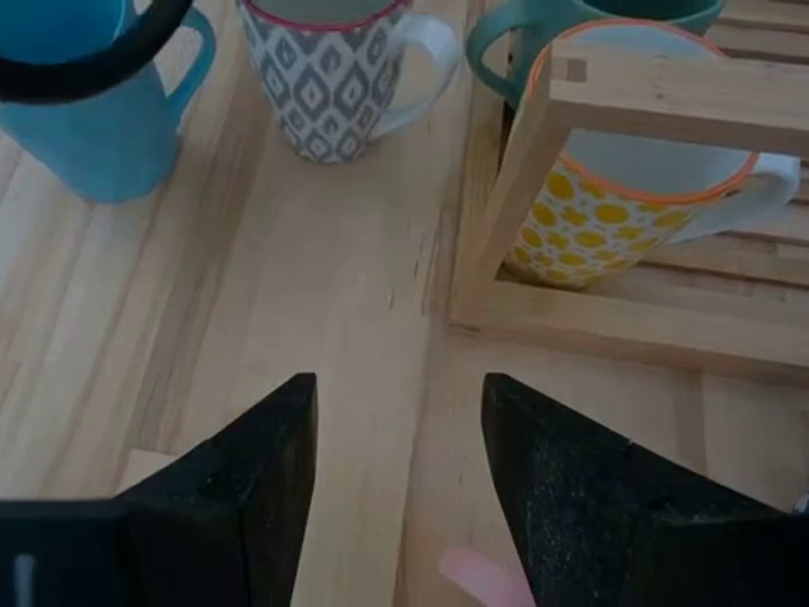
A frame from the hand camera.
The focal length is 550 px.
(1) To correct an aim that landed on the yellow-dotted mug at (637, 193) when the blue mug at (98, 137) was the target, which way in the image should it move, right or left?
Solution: left
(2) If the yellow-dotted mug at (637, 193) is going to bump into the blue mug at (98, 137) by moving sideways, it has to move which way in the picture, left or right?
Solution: left
